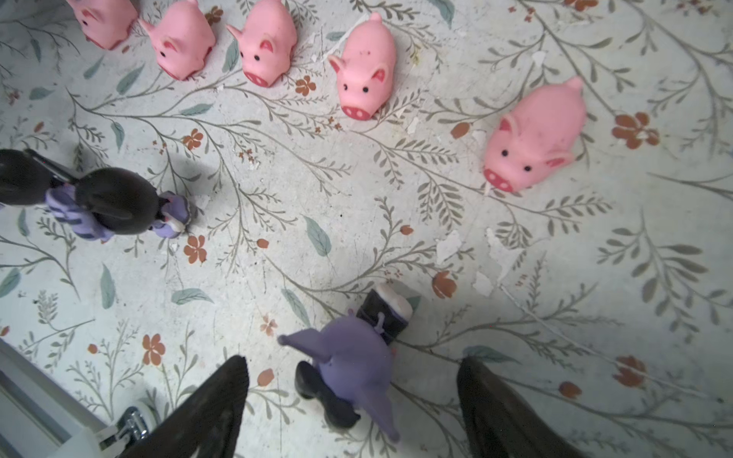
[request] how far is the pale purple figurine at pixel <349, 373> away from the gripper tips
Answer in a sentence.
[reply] Right now, the pale purple figurine at pixel <349, 373> is 0.6 centimetres from the gripper tips.
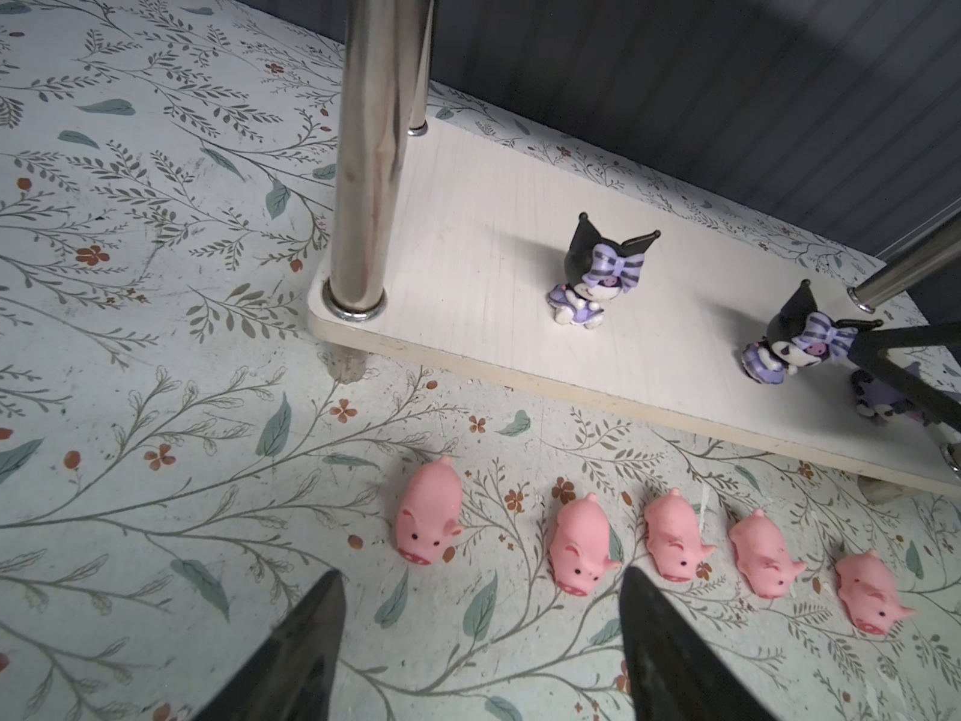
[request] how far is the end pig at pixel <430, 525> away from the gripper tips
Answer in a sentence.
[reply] Right now, the end pig at pixel <430, 525> is 10.9 centimetres from the gripper tips.
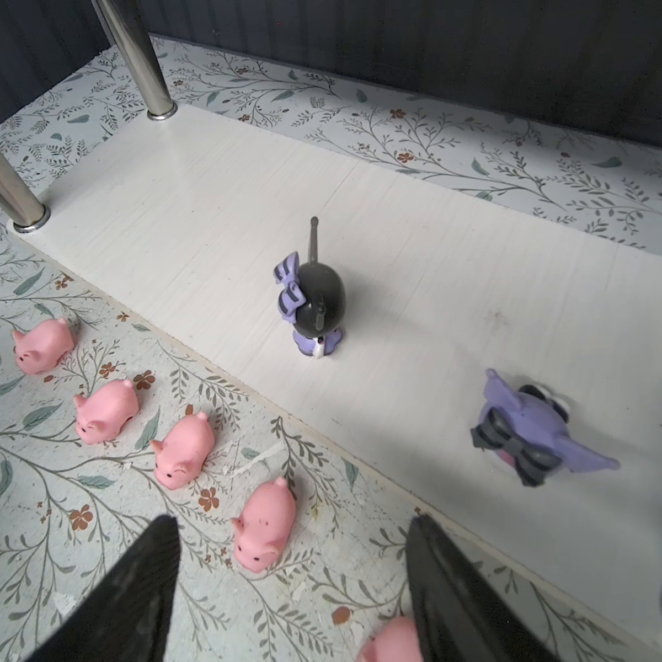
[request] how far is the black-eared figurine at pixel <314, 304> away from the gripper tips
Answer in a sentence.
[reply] Right now, the black-eared figurine at pixel <314, 304> is 10.1 centimetres from the gripper tips.
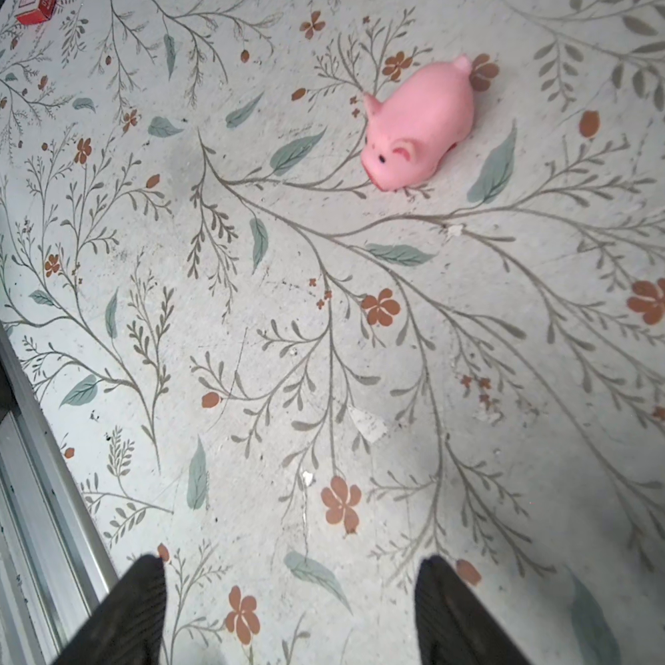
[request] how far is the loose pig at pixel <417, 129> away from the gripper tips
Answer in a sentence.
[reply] Right now, the loose pig at pixel <417, 129> is 14.4 centimetres from the gripper tips.
